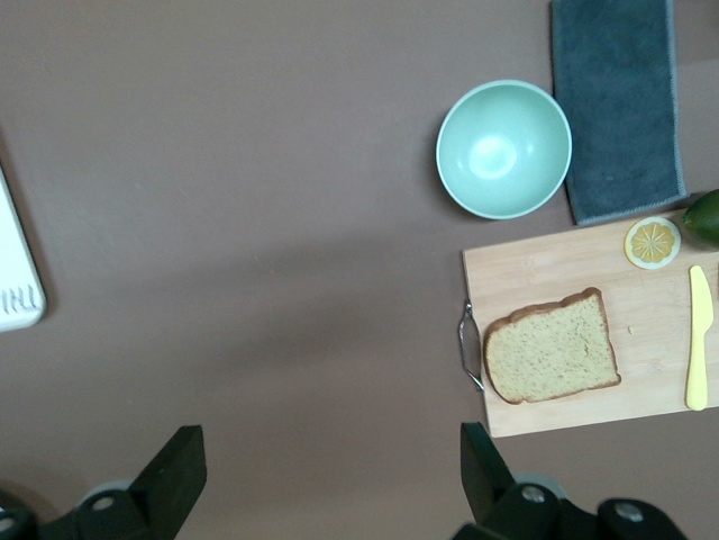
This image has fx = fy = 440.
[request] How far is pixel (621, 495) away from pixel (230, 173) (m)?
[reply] Roughly 0.624 m.
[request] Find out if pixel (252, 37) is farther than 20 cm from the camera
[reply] Yes.
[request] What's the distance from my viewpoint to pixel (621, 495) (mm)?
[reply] I'd say 544 mm.
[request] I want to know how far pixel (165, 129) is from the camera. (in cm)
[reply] I'd estimate 49.8 cm.
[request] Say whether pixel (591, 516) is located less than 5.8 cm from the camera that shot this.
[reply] No.
